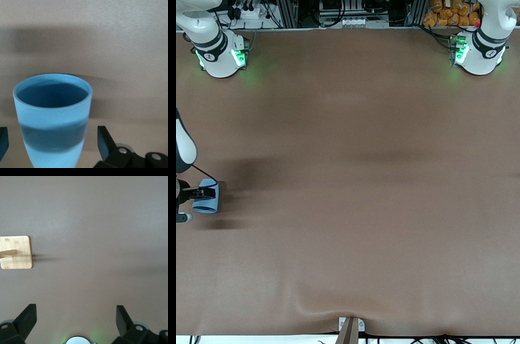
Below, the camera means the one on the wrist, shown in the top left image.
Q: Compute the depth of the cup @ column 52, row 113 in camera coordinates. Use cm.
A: approx. 12.6 centimeters
